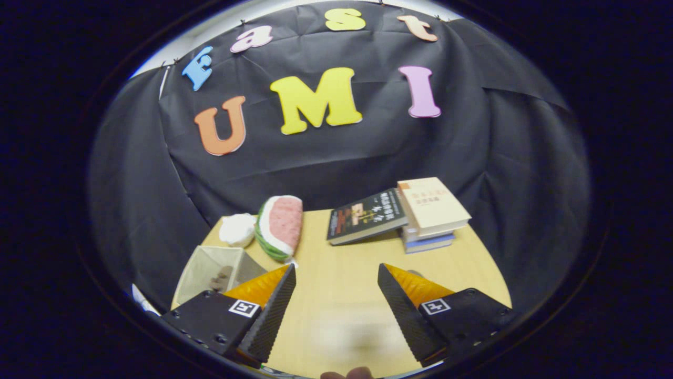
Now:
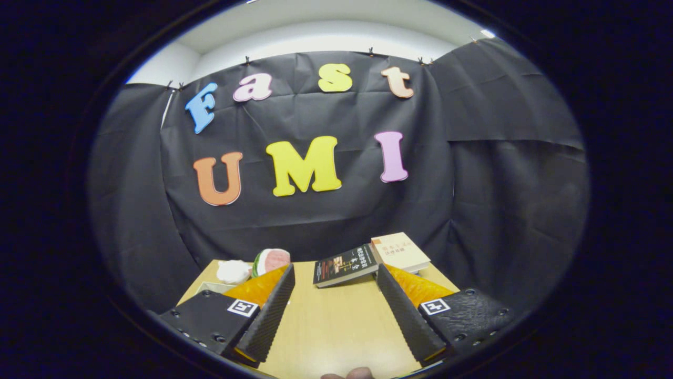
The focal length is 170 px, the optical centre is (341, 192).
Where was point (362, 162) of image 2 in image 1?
[385, 95]
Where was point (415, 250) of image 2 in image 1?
[451, 201]
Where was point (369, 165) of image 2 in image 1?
[395, 98]
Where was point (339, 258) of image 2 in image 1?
[359, 205]
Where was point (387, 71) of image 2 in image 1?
[404, 17]
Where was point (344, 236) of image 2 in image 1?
[367, 177]
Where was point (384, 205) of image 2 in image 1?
[413, 144]
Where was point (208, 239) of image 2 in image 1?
[217, 194]
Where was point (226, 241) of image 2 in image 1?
[235, 193]
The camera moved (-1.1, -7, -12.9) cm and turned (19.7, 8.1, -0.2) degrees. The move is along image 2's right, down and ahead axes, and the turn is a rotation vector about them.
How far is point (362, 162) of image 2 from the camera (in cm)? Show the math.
Same point in image 1: (385, 95)
Lens distortion: too large to triangulate
Depth ≈ 85.8 cm
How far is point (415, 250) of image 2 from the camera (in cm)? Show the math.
Same point in image 1: (451, 201)
Lens distortion: too large to triangulate
Depth ≈ 58.1 cm
